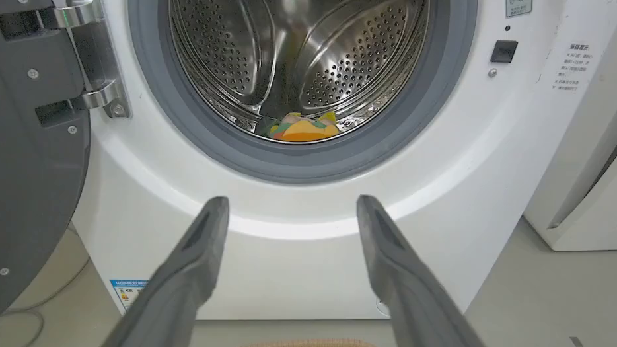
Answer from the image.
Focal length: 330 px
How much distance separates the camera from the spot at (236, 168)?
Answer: Roughly 40.4 cm
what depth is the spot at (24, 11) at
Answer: Roughly 24.5 cm
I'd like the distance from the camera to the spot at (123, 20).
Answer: Roughly 31.0 cm
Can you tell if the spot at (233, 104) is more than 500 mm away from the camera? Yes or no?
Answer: Yes
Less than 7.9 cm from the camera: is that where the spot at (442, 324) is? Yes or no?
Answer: Yes
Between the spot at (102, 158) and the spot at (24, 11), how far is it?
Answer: Roughly 16.6 cm
